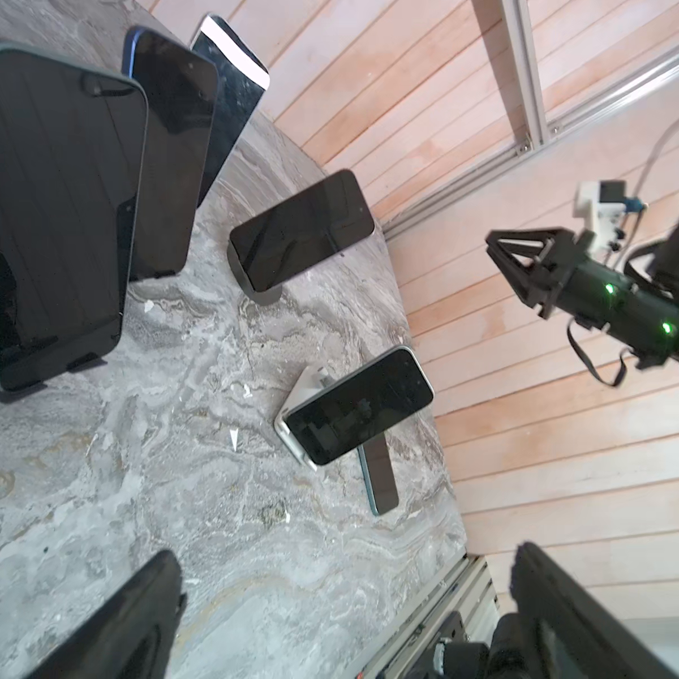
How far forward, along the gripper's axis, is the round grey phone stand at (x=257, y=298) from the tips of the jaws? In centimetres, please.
36.7
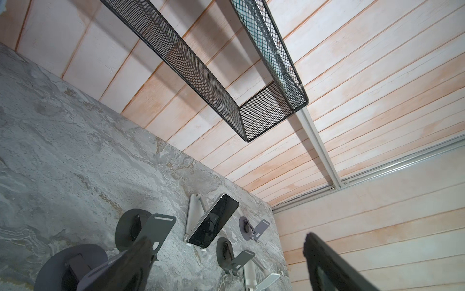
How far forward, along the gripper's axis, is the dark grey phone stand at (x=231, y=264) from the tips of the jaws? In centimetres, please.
20.9
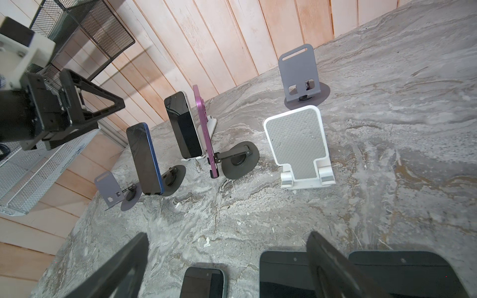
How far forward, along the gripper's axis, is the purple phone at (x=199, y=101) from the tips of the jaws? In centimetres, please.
16.3
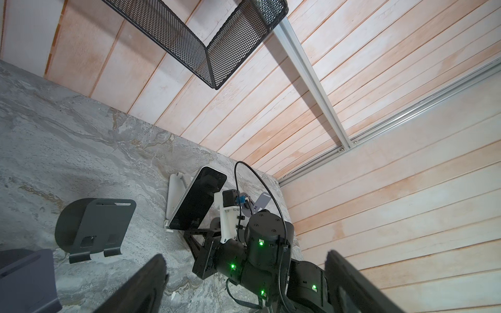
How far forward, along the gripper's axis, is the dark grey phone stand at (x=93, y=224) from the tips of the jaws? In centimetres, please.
11.6
